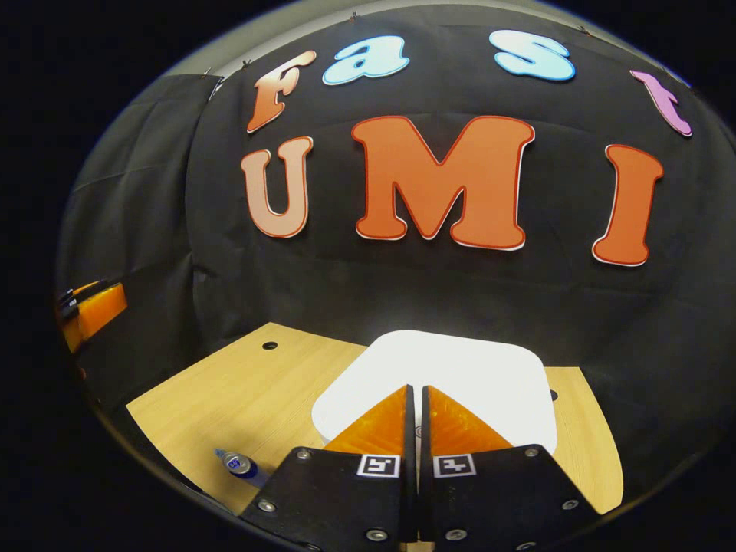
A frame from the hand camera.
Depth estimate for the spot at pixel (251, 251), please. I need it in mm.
Roughly 821 mm from the viewpoint.
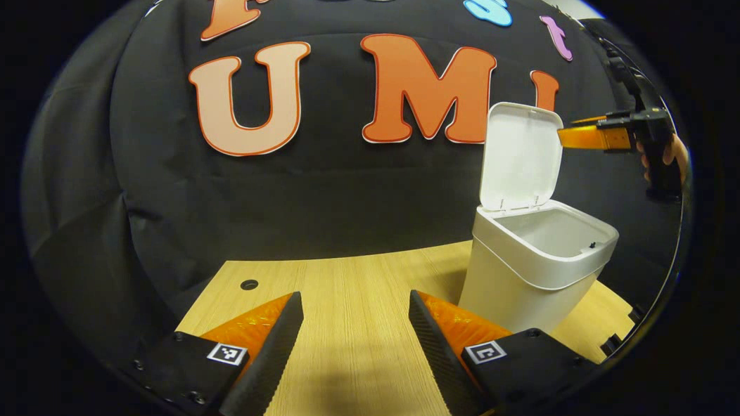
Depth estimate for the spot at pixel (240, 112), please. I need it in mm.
Roughly 420 mm from the viewpoint.
